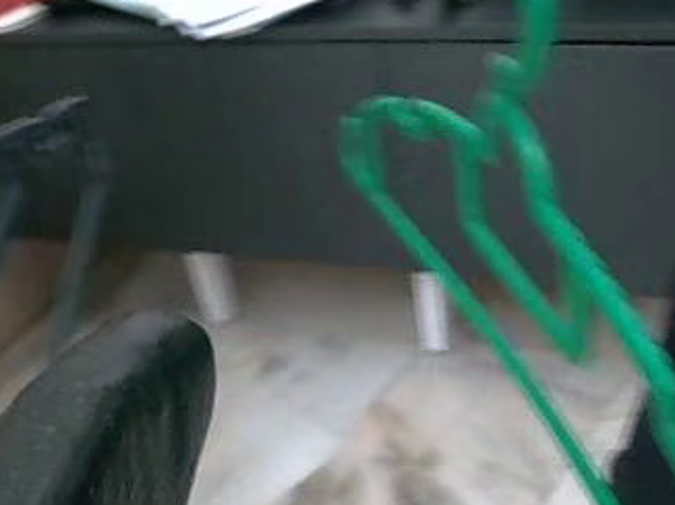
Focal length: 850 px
Prompt: what is distance of pixel (446, 466) to the camera
Report lengths in millimetres.
Response: approximately 1118 mm

Prompt: what is distance of pixel (632, 73) to the camera
Report lengths in millimetres.
Response: approximately 852 mm

Prompt: what is distance of pixel (313, 7) to the camera
Report lengths in millimetres.
Response: approximately 1007 mm

Prompt: what is distance of pixel (56, 441) to the camera
Report lengths in millimetres.
Response: approximately 69 mm

Prompt: what is distance of pixel (189, 350) to the camera
Report lengths in millimetres.
Response: approximately 94 mm

Prompt: what is distance of pixel (177, 32) to the camera
Report lengths in millimetres.
Response: approximately 1024 mm

Prompt: Tell me the distance from the camera to pixel (301, 13). Report lengths in millimetres.
Response: approximately 998 mm

Prompt: How far off is pixel (632, 73) from pixel (56, 441)? Report lengths in millimetres.
Response: approximately 872 mm

